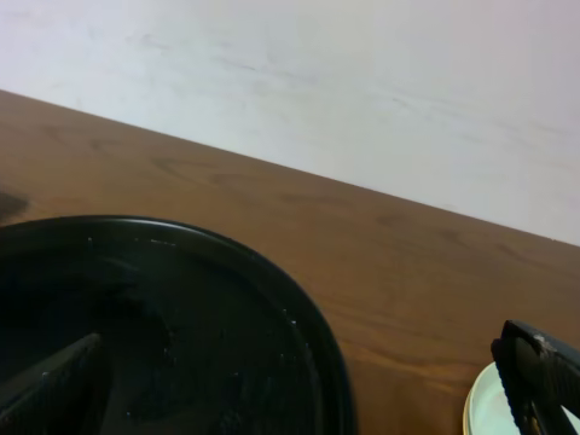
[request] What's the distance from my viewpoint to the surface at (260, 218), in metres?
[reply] 0.480 m
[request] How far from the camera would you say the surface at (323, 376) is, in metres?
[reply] 0.292 m
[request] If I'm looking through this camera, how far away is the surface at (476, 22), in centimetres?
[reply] 47.9 cm
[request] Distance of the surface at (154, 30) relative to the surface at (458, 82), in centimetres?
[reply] 44.1 cm
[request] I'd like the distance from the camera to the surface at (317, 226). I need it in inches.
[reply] 19.2 in
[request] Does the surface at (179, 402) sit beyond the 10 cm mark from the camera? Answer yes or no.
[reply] yes
